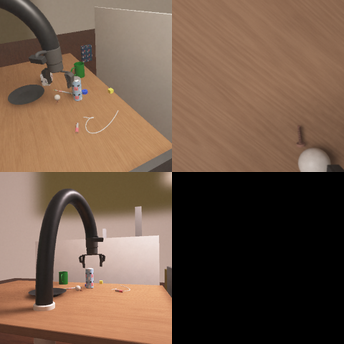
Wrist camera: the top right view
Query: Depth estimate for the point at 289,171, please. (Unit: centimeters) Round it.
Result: 32 cm
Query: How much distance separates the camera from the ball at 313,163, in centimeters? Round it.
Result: 29 cm
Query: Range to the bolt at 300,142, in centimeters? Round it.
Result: 31 cm
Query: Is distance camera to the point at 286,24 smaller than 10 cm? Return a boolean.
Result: false
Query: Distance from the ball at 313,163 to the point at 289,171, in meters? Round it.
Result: 0.05 m
